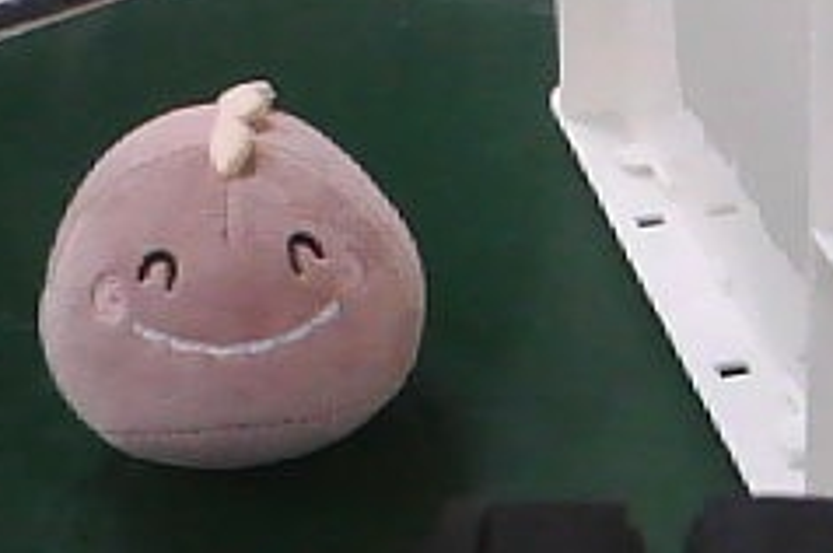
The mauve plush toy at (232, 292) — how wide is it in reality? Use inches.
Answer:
3.1 in
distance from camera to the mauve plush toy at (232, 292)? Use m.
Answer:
0.353 m
